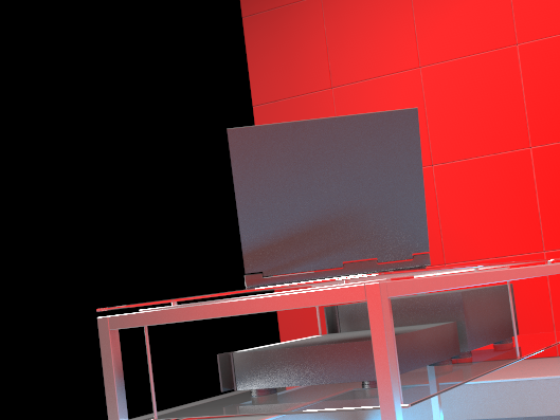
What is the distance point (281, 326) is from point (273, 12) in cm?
171

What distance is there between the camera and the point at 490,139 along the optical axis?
454 centimetres

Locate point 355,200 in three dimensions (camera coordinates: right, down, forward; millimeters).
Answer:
(135, -17, 1677)

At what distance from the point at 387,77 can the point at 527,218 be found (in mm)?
1027

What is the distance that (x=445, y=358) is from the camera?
2017mm

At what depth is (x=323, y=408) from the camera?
1.53 m

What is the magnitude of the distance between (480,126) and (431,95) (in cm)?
30

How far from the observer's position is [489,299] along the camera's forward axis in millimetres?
2346

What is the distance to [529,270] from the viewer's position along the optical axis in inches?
84.2

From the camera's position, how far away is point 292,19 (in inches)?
201

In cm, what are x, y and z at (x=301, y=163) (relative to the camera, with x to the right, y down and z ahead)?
(4, -8, 166)

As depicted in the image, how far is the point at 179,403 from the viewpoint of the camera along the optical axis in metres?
4.24

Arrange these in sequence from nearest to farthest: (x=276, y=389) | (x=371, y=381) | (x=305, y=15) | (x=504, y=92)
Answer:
(x=371, y=381), (x=276, y=389), (x=504, y=92), (x=305, y=15)

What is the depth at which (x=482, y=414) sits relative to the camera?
12.1ft

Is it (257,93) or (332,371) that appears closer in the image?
(332,371)

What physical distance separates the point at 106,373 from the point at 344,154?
570mm

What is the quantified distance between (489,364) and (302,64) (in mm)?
3330

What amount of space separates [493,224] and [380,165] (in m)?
2.98

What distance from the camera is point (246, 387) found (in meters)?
1.88

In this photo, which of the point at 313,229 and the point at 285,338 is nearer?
the point at 313,229

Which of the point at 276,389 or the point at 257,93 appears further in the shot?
the point at 257,93

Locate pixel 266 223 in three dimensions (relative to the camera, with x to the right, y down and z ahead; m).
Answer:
(-0.02, 0.02, 1.68)

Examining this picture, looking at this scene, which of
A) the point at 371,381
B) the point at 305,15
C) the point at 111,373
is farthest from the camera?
the point at 305,15
